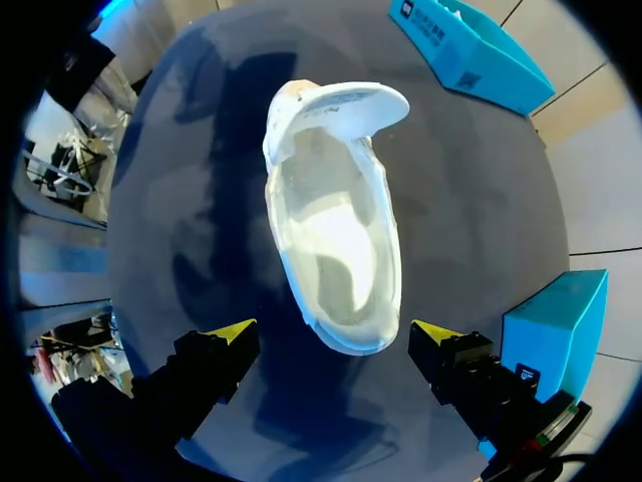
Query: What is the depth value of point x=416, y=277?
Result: I'd say 9.3 inches.
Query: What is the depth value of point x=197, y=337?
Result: I'd say 2.8 inches.
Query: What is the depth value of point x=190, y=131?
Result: I'd say 9.0 inches.
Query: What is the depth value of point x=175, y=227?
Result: I'd say 8.6 inches.
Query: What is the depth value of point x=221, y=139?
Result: I'd say 9.1 inches.
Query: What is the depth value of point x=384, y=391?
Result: I'd say 8.8 inches.
